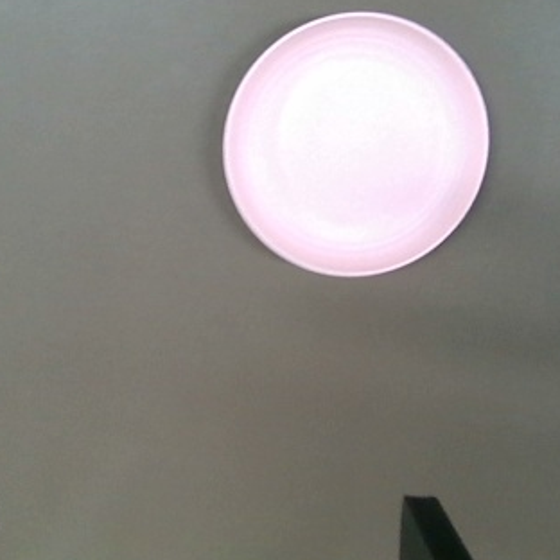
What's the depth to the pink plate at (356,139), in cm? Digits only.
54.5

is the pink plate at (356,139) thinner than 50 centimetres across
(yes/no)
Yes

